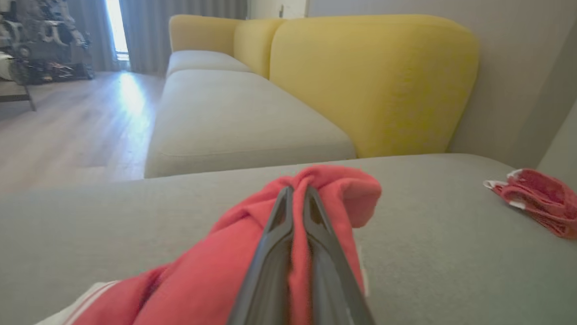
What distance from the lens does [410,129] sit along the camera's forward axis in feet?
2.26

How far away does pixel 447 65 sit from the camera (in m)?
0.63

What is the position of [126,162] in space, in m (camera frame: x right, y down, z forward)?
(-0.788, -0.001, 1.183)

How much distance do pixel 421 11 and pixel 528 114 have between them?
0.53m

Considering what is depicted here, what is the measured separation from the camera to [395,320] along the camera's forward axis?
7.91 inches

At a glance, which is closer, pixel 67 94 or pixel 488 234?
pixel 488 234

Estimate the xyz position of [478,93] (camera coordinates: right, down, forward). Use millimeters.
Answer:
(579, -213, 708)

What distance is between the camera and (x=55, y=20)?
242.1 centimetres

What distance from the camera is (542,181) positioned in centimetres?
36.3

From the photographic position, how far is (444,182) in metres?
0.43

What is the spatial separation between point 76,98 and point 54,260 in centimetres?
241.7

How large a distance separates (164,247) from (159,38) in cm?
372.1

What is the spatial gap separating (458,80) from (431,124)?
13.8 cm

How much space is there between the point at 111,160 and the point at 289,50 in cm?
104.2

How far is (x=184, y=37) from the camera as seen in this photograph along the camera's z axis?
2549mm

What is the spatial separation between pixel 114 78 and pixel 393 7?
300.2 cm

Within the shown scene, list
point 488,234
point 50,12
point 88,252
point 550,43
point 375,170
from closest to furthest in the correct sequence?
point 88,252
point 488,234
point 375,170
point 550,43
point 50,12

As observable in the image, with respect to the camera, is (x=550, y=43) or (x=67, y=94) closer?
(x=550, y=43)

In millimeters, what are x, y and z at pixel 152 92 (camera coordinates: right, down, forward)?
(-1308, -672, 2367)

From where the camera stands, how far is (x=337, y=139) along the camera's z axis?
2.363ft

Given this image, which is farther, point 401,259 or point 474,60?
point 474,60

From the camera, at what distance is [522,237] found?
0.31 m

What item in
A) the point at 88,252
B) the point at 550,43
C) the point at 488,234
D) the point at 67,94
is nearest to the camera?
the point at 88,252
